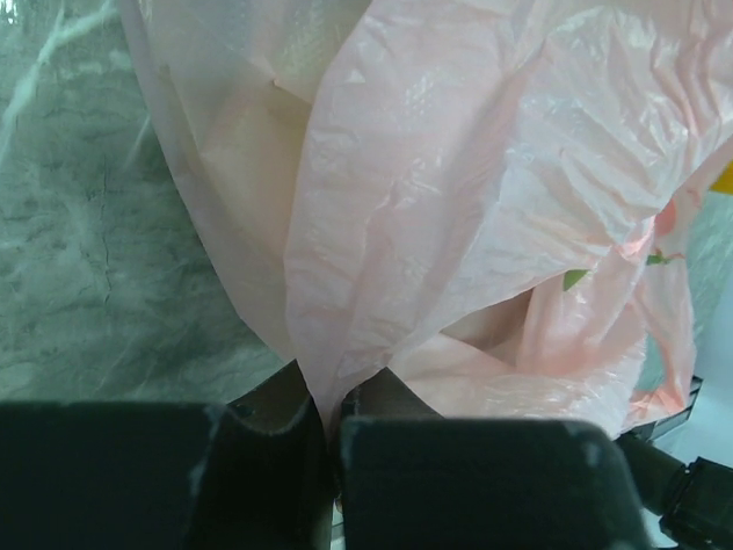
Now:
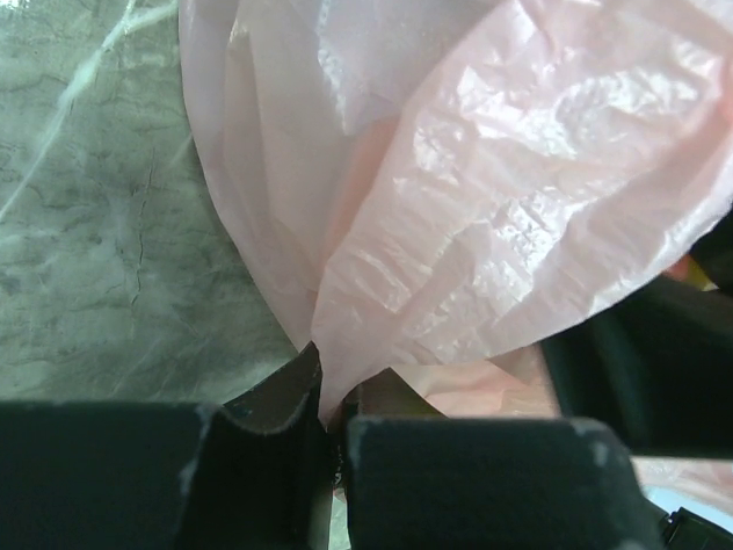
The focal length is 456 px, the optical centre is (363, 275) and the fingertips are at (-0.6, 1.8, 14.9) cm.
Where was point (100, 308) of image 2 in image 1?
[74, 309]
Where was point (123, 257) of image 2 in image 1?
[90, 259]
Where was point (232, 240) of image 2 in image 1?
[198, 236]
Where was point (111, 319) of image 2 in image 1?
[87, 319]
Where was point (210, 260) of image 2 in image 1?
[176, 255]
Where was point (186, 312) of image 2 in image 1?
[159, 306]
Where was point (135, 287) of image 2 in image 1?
[105, 287]
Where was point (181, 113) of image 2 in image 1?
[126, 117]
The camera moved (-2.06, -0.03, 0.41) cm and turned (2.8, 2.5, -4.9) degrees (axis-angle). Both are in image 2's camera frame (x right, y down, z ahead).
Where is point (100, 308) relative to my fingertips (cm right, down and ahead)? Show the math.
Same point in image 1: (74, 309)
Lens distortion: small
Corrected for the turn = (74, 309) rotated by (-2.8, -2.5, 4.9) degrees = (41, 306)
Parallax in x = 41 - 100 = -59 px
Pixels from centre = 41 - 363 = -322 px
Depth = (focal length * move right - pixels from centre * move ahead) / parallax = (456 * (-2.06) - (-322) * 0.41) / (-59) = (-939.36 - (-132.02)) / (-59) = -807.34 / (-59) = 13.7 cm
Right of the camera = (x - centre x) * depth / focal length = (100 - 363) * 13.7 / 456 = -7.9 cm
Down from the camera = (y - centre y) * depth / focal length = (308 - 275) * 13.7 / 456 = 1.0 cm
Offset = (right, down, depth) - fingertips = (-7.9, 1.0, 13.7) - (-0.6, 1.8, 14.9) = (-7.3, -0.8, -1.2) cm
Would closing now pinch that exact spot? no
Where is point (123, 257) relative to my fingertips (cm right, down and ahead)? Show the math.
Same point in image 1: (90, 259)
Lens distortion: small
Corrected for the turn = (90, 259) rotated by (-2.8, -2.5, 4.9) degrees = (64, 256)
Parallax in x = 64 - 123 = -59 px
Pixels from centre = 64 - 363 = -299 px
Depth = (focal length * move right - pixels from centre * move ahead) / parallax = (456 * (-2.06) - (-299) * 0.41) / (-59) = (-939.36 - (-122.59)) / (-59) = -816.77 / (-59) = 13.8 cm
Right of the camera = (x - centre x) * depth / focal length = (123 - 363) * 13.8 / 456 = -7.3 cm
Down from the camera = (y - centre y) * depth / focal length = (257 - 275) * 13.8 / 456 = -0.5 cm
Offset = (right, down, depth) - fingertips = (-7.3, -0.5, 13.8) - (-0.6, 1.8, 14.9) = (-6.7, -2.3, -1.1) cm
Would closing now pinch that exact spot? no
